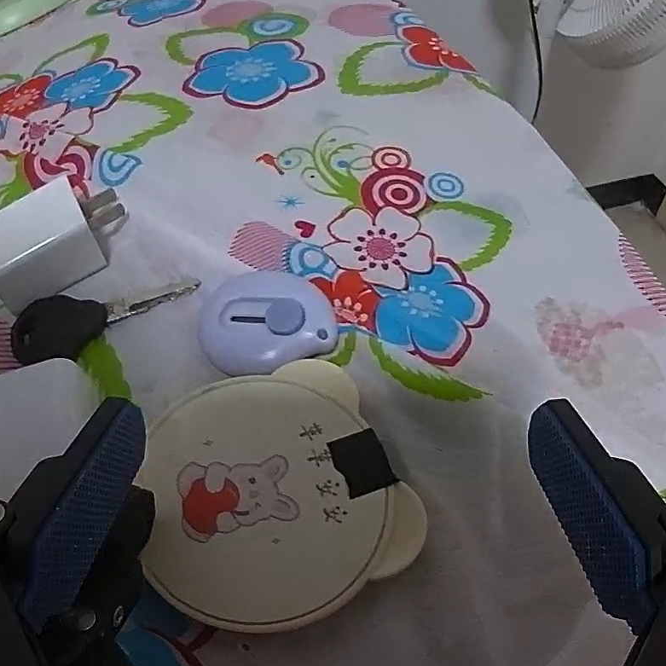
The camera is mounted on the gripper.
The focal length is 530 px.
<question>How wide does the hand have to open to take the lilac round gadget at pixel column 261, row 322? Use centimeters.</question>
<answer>4.2 centimeters</answer>
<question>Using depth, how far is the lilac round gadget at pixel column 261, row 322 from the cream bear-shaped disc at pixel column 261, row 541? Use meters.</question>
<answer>0.067 meters</answer>
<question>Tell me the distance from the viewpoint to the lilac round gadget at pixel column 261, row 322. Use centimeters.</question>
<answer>16.1 centimeters</answer>
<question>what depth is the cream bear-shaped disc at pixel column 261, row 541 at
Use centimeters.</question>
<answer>11.7 centimeters</answer>
